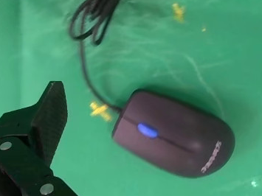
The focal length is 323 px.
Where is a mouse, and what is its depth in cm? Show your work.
Pixel: (173, 133)
Endpoints: (120, 111), (227, 160)
Apparent size = √((227 − 120)² + (160 − 111)²) = 118 px
Physical size ≈ 10.3 cm
Distance = focal length × physical size ÷ apparent size = 323 × 10.3 ÷ 118 = 28.2 cm
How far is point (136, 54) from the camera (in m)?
0.257
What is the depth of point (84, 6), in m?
0.225
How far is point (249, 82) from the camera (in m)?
0.292
